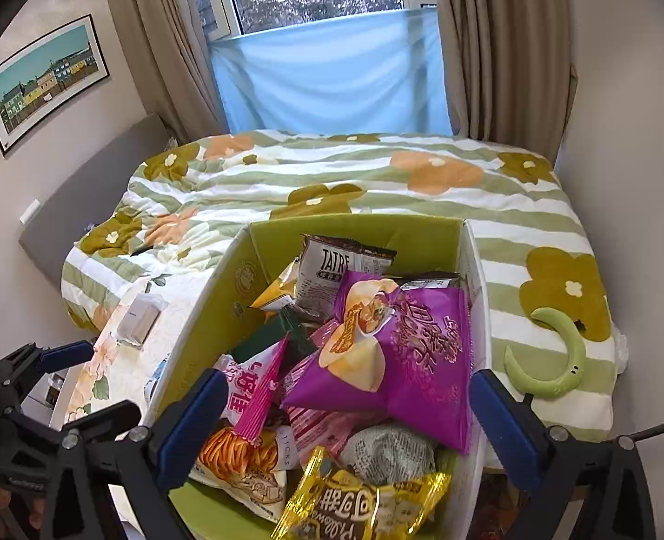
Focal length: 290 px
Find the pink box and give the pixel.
pink box not found
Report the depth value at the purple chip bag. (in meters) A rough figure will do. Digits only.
0.17
